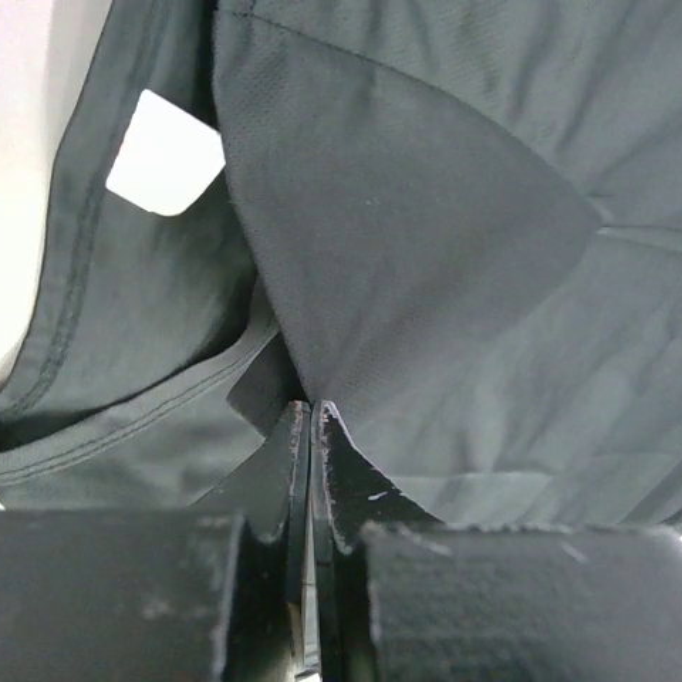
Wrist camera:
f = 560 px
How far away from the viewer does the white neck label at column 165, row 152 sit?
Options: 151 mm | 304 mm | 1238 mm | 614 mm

151 mm

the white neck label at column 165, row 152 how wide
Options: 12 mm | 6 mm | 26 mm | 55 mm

26 mm

